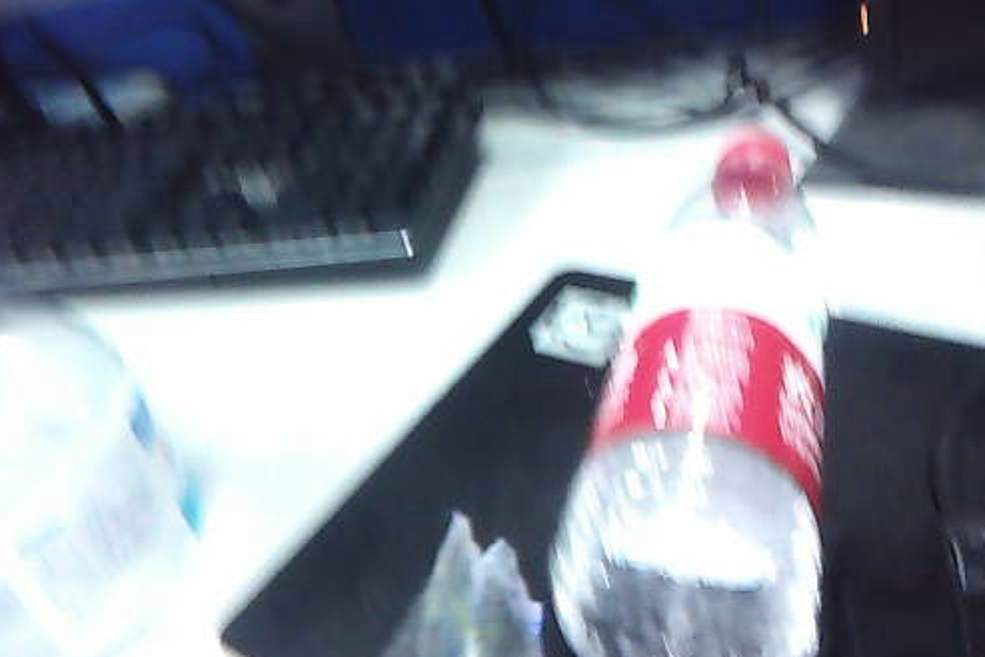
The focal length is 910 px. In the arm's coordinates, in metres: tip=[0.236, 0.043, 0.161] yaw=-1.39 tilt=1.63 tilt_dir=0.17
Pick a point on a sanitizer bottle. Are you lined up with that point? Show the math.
Sanitizer bottle: pixel (26, 502)
Spot straight below the gripper: below the image
Gap right in the image ≈ -0.159 m
Gap up in the image ≈ 0.121 m
Image right, in the arm's axes = (cos(yaw), sin(yaw)) = (cos(-1.39), sin(-1.39)) = (0.180, -0.984)
Image up, in the arm's axes = (-sin(yaw), cos(yaw)) = (0.984, 0.180)
Move = gap right * image right + gap up * image up = -0.159 * (0.180, -0.984) + 0.121 * (0.984, 0.180) = (0.090, 0.178) m
Goal = tip + move = (0.236, 0.043) + (0.090, 0.178) = (0.326, 0.221) m
Length of the move = sqrt(0.090^2 + 0.178^2) = 0.199 m
Lined up (within 0.02 m)? 0.199 >= 0.02, so no
